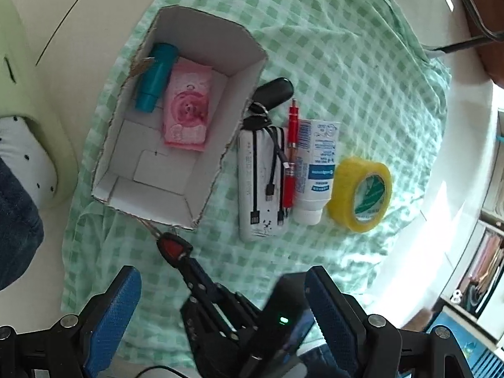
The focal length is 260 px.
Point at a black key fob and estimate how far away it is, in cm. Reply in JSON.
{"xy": [276, 90], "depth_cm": 28.4}
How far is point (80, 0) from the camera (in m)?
0.19
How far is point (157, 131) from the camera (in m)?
0.27
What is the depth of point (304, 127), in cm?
28.8
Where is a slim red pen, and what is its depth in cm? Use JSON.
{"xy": [291, 151], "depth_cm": 29.9}
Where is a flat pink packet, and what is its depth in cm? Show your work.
Position in the image: (187, 110)
Edges: (163, 101), (210, 106)
Apparent size = √((210 − 163)² + (106 − 101)²) = 47 px
Physical size ≈ 4.8 cm
Depth = focal length × physical size ÷ apparent size = 260 × 4.8 ÷ 47 = 26.6 cm
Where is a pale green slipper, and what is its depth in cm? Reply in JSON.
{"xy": [16, 85], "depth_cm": 14.6}
